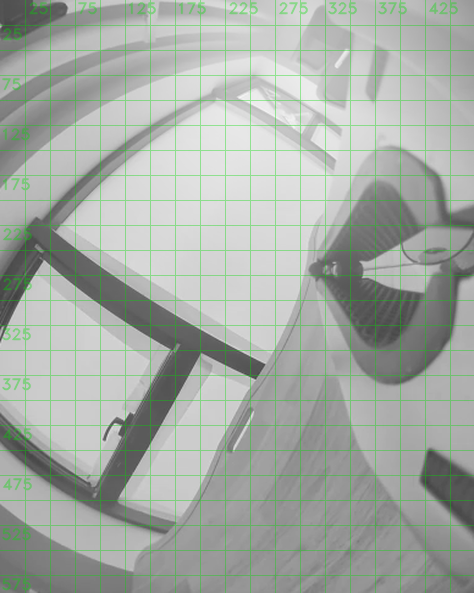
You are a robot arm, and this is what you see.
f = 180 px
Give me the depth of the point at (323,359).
29.7 cm
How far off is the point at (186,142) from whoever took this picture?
91.7 cm
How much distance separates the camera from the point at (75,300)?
62.7 cm
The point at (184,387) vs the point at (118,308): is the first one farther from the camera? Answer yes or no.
yes
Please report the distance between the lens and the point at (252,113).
107.8 cm
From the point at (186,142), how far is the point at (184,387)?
137.7 cm
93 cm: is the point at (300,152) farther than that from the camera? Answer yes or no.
yes
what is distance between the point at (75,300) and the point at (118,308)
25.2 cm
